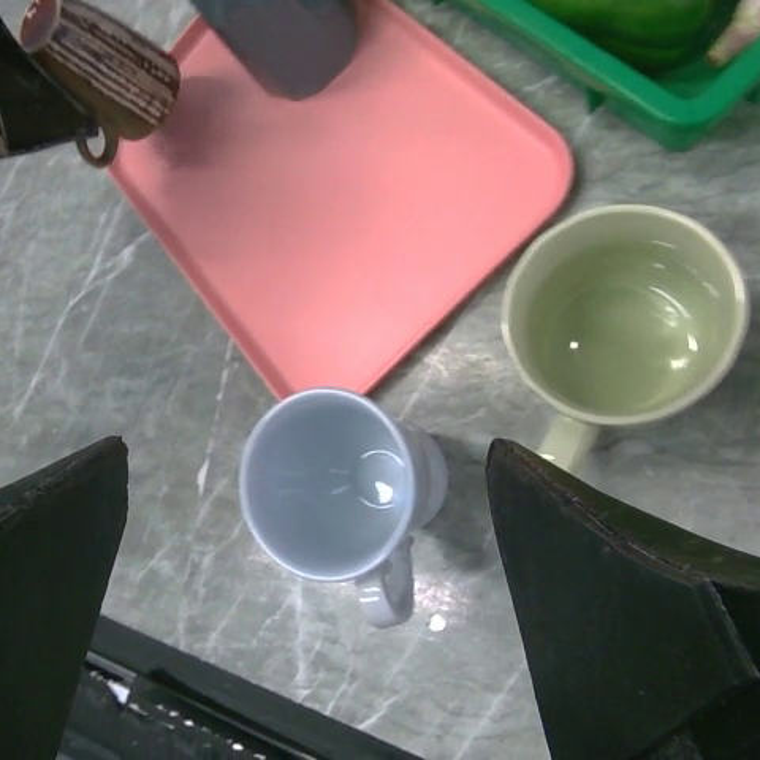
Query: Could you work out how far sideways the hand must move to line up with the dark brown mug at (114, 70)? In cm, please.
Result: 13.3 centimeters to the left
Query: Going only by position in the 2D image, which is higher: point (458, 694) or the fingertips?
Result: the fingertips
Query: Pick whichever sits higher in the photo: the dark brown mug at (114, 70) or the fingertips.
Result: the dark brown mug at (114, 70)
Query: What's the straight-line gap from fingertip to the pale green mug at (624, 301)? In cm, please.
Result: 23.5 centimeters
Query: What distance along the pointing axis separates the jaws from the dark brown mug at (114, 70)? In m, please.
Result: 0.318 meters
